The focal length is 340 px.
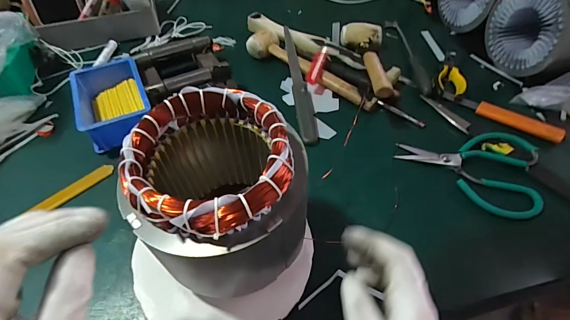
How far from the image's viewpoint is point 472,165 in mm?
467

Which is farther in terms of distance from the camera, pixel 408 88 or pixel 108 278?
pixel 408 88

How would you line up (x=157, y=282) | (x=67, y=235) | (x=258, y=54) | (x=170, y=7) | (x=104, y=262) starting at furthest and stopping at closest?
(x=170, y=7)
(x=258, y=54)
(x=104, y=262)
(x=157, y=282)
(x=67, y=235)

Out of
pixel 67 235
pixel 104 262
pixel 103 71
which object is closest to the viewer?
pixel 67 235

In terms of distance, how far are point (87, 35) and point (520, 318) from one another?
148.3 cm

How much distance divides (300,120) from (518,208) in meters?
0.31

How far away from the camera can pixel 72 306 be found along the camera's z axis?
18.3cm

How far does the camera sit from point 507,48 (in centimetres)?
62.4

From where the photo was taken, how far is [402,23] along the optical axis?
34.08 inches

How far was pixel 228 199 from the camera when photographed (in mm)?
230

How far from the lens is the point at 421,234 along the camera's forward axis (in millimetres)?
408

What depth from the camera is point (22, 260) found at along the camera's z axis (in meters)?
0.17

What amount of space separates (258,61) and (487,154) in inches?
16.72

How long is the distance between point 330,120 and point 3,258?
43.9 centimetres

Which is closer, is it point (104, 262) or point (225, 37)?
point (104, 262)

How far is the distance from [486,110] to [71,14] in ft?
2.50

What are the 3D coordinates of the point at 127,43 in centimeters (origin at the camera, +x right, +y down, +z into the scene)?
(-32.4, -24.0, 68.9)

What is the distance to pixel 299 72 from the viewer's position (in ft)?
1.89

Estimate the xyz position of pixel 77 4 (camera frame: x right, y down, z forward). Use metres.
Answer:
(-0.391, -0.292, 0.631)

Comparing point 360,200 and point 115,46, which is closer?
point 360,200

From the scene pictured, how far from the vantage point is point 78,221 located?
0.19 metres

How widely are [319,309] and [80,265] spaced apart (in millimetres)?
233

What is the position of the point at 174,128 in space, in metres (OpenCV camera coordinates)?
(-0.103, -0.030, 0.313)
